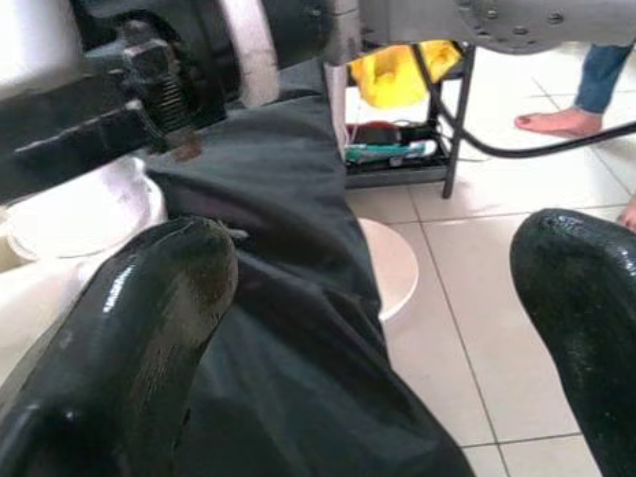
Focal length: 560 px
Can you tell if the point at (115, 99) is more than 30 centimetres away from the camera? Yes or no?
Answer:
No.
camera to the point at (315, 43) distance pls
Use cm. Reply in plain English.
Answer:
From the viewpoint of this photo, the point at (315, 43) is 15.3 centimetres away.
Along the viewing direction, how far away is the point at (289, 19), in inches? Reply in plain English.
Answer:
The point at (289, 19) sits 5.8 inches from the camera.
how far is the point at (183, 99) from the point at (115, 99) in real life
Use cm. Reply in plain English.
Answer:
In the real scene, the point at (115, 99) and the point at (183, 99) are separated by 1.8 centimetres, point to point.
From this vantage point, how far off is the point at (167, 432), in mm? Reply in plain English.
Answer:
The depth of the point at (167, 432) is 71 millimetres.
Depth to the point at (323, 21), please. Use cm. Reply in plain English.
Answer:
The camera sees the point at (323, 21) at a depth of 15.0 centimetres.
